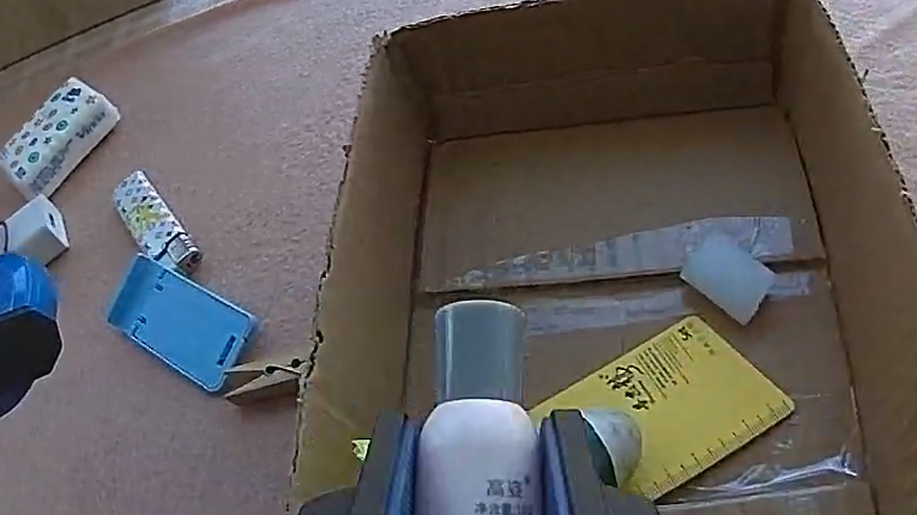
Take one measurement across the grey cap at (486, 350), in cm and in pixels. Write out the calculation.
True size ≈ 1.5 cm
Endpoints: (435, 349), (524, 352)
Apparent size = sqrt((524 - 435)^2 + (352 - 349)^2) = 89 px
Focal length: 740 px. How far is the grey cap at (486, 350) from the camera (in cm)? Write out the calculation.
Distance from the camera = focal length * true size / apparent size = 740 * 1.5 / 89 = 12.5 cm
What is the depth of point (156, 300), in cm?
30.6
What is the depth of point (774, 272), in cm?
24.8
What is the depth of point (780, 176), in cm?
26.7
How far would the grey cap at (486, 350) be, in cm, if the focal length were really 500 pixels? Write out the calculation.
Distance from the camera = focal length * true size / apparent size = 500 * 1.5 / 89 = 8.4 cm
